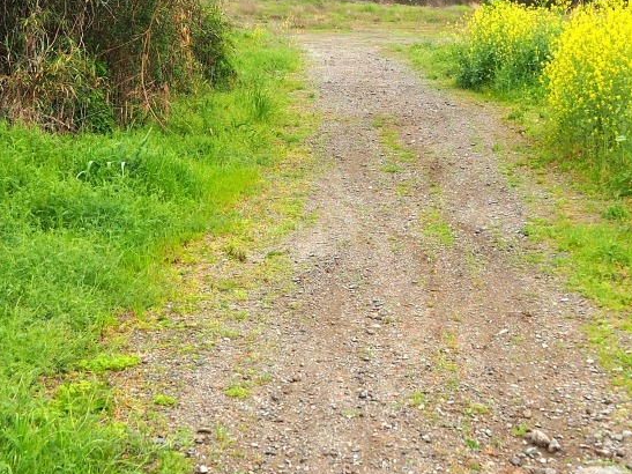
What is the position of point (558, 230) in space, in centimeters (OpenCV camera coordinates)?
(200, -5, 698)

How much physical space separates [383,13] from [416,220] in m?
24.4

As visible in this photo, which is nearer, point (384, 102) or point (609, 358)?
point (609, 358)

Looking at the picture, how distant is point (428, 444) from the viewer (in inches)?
160

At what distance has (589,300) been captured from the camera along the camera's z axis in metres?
5.67

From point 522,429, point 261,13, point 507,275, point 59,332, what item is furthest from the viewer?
point 261,13

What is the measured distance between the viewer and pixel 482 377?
4706 millimetres

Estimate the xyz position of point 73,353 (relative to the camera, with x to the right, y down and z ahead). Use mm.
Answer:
(-1299, 623, 4912)

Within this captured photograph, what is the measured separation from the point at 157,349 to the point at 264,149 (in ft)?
16.1

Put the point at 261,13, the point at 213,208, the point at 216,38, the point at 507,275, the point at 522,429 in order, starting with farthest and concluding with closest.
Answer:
1. the point at 261,13
2. the point at 216,38
3. the point at 213,208
4. the point at 507,275
5. the point at 522,429

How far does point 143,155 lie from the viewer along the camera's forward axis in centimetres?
788

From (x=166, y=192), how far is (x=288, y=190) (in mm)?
1284

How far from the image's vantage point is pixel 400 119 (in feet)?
38.2

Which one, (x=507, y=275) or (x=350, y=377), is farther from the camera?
(x=507, y=275)

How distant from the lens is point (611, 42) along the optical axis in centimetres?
919

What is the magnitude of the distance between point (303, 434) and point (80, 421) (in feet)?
3.34

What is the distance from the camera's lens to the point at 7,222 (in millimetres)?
6442

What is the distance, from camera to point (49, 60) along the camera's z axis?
8783 mm

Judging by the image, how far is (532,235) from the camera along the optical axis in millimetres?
6965

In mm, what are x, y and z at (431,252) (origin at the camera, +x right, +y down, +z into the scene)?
(902, 117, 6676)

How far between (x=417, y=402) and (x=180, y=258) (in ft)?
8.84

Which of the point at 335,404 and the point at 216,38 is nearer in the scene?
the point at 335,404

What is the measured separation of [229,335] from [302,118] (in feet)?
22.0
